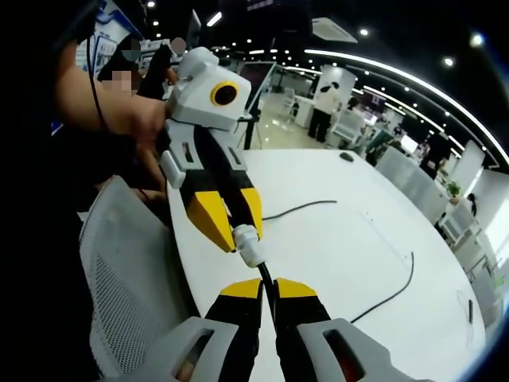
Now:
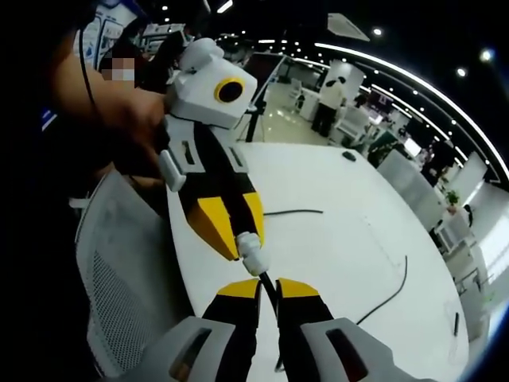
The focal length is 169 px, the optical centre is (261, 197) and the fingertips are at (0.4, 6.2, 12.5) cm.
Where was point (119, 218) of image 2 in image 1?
[123, 220]
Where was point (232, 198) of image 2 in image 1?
[230, 193]
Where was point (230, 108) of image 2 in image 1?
[226, 110]
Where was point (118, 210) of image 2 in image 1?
[121, 212]
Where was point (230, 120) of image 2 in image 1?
[227, 122]
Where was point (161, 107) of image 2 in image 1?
[163, 113]
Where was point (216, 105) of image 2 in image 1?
[213, 108]
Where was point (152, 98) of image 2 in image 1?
[153, 104]
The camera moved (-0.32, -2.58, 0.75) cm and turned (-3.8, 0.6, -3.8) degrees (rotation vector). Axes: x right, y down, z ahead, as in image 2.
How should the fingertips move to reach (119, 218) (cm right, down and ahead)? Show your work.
In image 1: (123, 220)
Lens distortion: too large to triangulate
Depth ≈ 20.6 cm
Right of the camera ≈ -23.8 cm
Down from the camera ≈ 3.4 cm
From the fingertips = (right, down, depth) − fingertips = (-23.8, 3.4, 20.6) − (0.4, 6.2, 12.5) = (-24.2, -2.8, 8.1) cm
Between the fingers? no
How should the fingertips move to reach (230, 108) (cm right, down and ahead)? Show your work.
In image 1: (226, 110)
Lens distortion: too large to triangulate
Depth ≈ 14.8 cm
Right of the camera ≈ -3.1 cm
Down from the camera ≈ -8.8 cm
From the fingertips = (right, down, depth) − fingertips = (-3.1, -8.8, 14.8) − (0.4, 6.2, 12.5) = (-3.5, -15.0, 2.3) cm
Between the fingers? no
